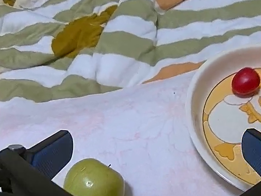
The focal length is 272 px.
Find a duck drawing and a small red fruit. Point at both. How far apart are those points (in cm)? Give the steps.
Duck drawing: pixel (232, 121), depth: about 28.5 cm
Small red fruit: pixel (245, 81), depth: about 29.8 cm
Offset in the image plane: about 4.7 cm
Depth offset = 29.8 - 28.5 = 1.3 cm
Straight-line distance = sqrt(offset in the image plane^2 + depth offset^2) = sqrt(4.7^2 + 1.3^2) = 4.9 cm
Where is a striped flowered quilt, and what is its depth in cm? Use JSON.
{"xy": [84, 21], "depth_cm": 72.6}
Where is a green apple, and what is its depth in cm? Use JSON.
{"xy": [94, 184], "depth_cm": 20.5}
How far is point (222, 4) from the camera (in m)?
0.78
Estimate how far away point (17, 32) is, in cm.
73.2
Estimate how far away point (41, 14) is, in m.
0.80
